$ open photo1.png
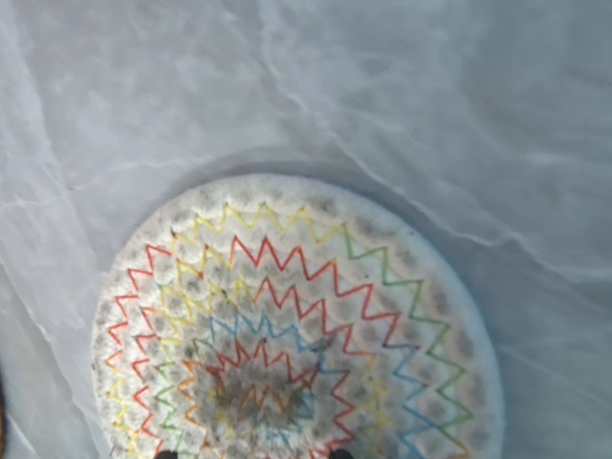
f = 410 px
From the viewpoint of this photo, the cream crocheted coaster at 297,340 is 9.9 cm away.
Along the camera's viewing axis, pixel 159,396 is 11.1 cm out.
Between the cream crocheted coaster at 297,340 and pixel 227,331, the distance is 1.8 cm.
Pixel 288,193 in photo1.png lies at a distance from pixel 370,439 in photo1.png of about 5.8 cm.
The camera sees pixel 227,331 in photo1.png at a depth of 10.2 cm.
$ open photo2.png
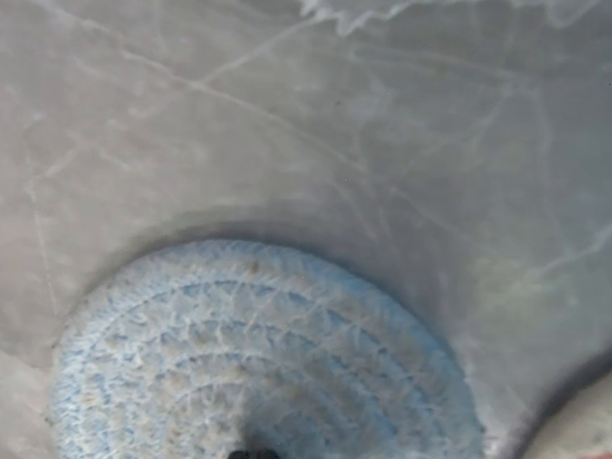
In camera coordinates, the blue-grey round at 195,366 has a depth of 9.2 cm.
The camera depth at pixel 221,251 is 8.5 cm.
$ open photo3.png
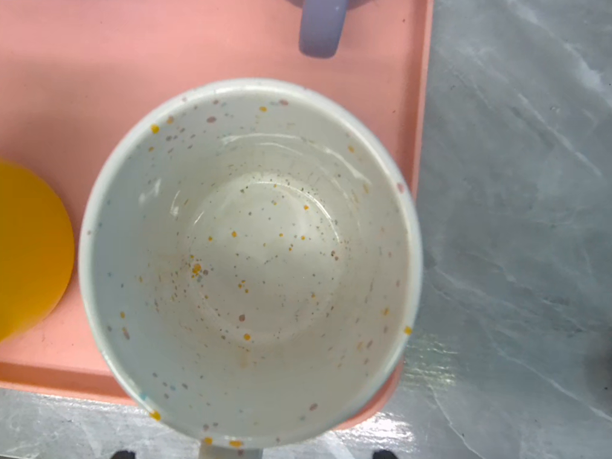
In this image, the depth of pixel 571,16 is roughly 21.6 cm.
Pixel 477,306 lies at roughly 20.5 cm from the camera.
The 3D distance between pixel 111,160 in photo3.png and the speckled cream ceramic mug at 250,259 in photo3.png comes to 9.5 cm.
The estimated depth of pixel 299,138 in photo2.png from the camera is 8.2 cm.
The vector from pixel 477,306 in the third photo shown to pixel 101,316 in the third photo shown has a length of 17.1 cm.
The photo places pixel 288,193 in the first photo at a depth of 9.6 cm.
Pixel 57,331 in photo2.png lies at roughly 10.1 cm from the camera.
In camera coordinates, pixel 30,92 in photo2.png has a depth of 8.5 cm.
